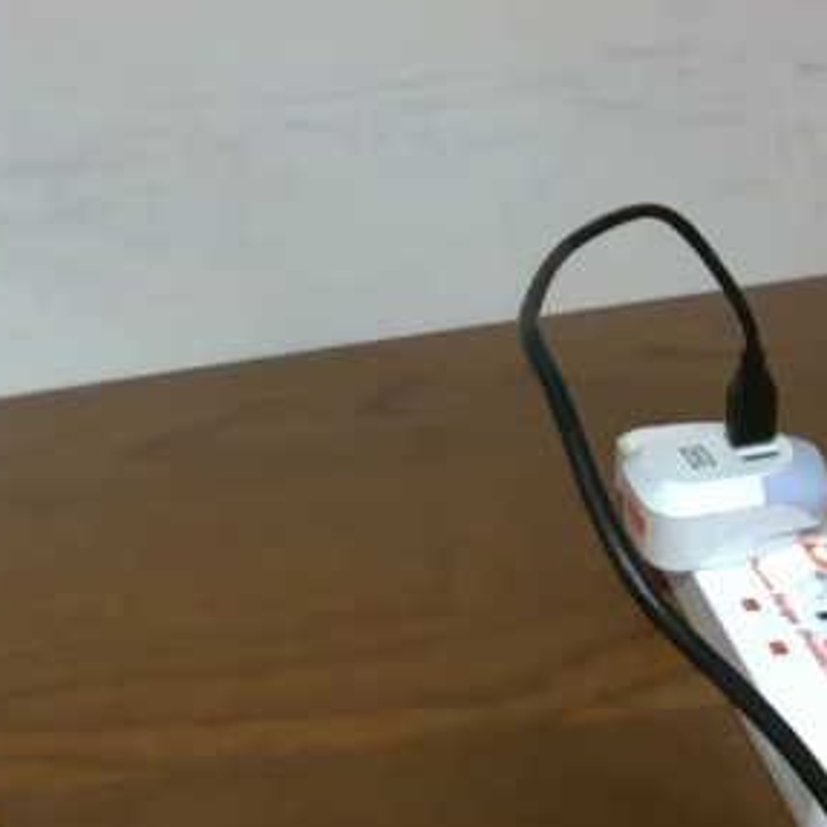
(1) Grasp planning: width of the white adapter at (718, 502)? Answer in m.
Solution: 0.072
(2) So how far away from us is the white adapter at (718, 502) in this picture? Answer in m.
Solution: 0.325
